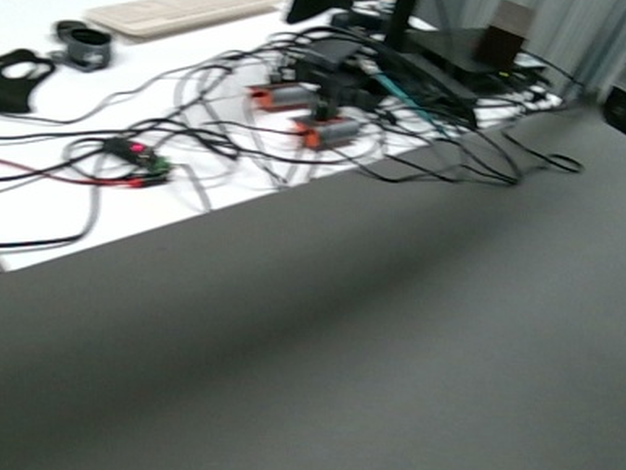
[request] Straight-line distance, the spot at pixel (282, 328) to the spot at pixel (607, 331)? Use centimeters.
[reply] I'd say 40.1 centimeters.
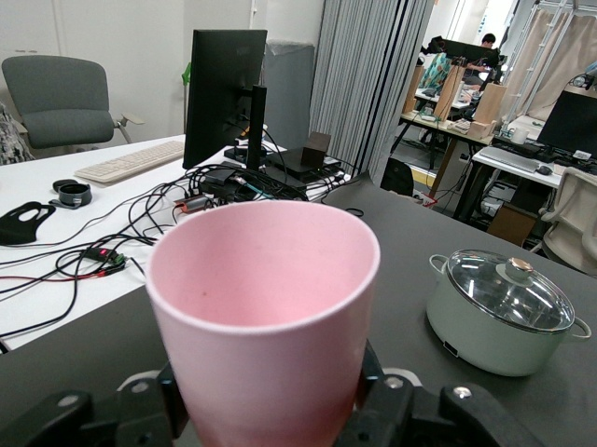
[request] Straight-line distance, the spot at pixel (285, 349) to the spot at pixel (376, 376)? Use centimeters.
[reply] I'd say 5.3 centimeters.
